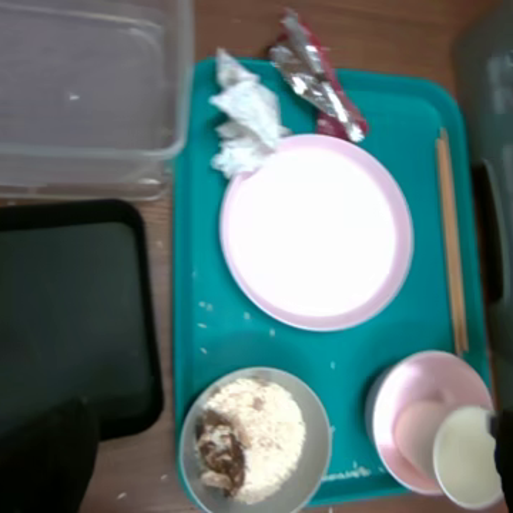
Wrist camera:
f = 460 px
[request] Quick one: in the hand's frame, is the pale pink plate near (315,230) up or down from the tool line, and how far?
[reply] It's 101 millimeters down in the gripper's frame.
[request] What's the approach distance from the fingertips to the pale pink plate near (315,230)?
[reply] That'd be 345 millimeters.
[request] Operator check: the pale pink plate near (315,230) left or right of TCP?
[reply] The pale pink plate near (315,230)? right.
